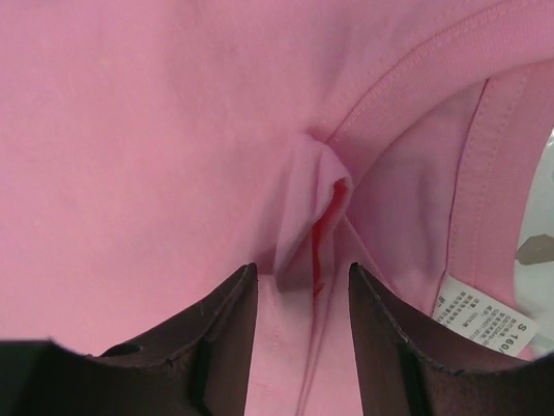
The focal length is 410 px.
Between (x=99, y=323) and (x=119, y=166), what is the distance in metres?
0.087

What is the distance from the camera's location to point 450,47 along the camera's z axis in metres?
0.118

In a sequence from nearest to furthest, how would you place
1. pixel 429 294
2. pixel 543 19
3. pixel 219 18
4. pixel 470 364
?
pixel 470 364 → pixel 543 19 → pixel 219 18 → pixel 429 294

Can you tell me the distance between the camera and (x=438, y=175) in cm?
13.4

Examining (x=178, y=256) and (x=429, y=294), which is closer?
(x=429, y=294)

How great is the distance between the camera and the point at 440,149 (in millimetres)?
131

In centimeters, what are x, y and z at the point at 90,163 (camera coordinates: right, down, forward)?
(-7.3, -1.7, 16.6)

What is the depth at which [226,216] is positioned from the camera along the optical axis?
0.161m

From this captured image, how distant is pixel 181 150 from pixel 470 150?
10.1 cm

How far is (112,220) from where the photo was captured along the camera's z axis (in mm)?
175

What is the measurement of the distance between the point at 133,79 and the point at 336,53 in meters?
0.071

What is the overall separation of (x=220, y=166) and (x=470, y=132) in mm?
87

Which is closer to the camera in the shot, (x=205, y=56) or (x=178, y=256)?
(x=205, y=56)

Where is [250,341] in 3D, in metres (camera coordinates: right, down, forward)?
(-0.008, 0.042, 0.127)

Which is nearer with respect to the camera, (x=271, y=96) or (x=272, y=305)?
(x=271, y=96)

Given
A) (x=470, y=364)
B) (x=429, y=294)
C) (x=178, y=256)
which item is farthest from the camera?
(x=178, y=256)

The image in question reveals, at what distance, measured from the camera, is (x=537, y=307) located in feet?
0.475

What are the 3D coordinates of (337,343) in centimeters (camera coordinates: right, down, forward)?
(2.6, 5.9, 17.3)

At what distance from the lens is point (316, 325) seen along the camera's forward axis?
0.544 ft

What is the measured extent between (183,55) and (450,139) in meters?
0.092

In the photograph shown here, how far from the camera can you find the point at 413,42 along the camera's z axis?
12.0cm

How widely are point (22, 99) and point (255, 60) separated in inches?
3.67

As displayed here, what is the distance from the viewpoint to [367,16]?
12.1cm
